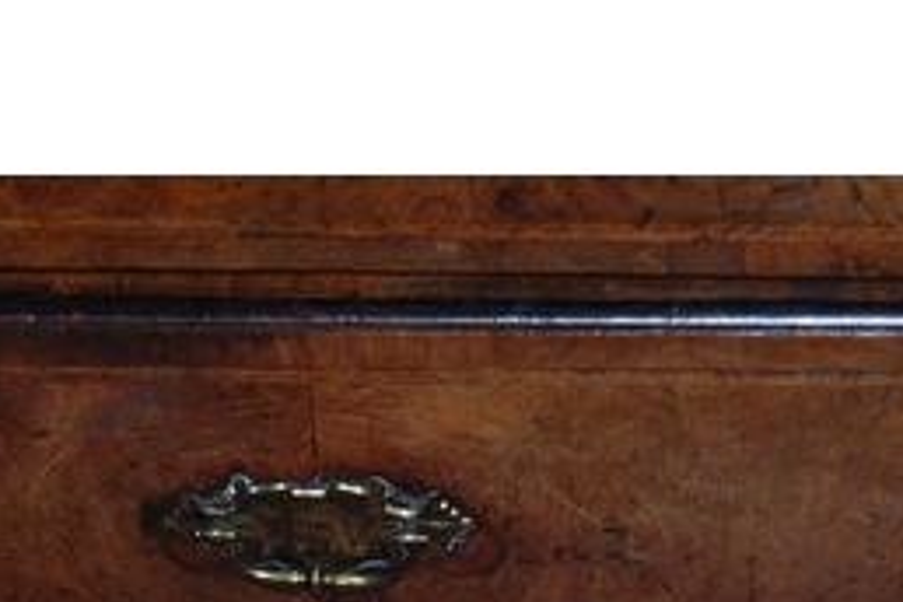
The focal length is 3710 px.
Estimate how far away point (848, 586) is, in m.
1.54
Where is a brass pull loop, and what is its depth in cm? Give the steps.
Pixel: (316, 530)
Edge pixels: (159, 526), (474, 530)
Apparent span = sqrt((474 - 159)^2 + (530 - 526)^2) = 315 px
Physical span: about 13.0 cm
Depth = focal length * physical span / apparent span = 3710 * 13.0 / 315 = 153.1 cm
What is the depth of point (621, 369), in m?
1.46
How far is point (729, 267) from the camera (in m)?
1.42
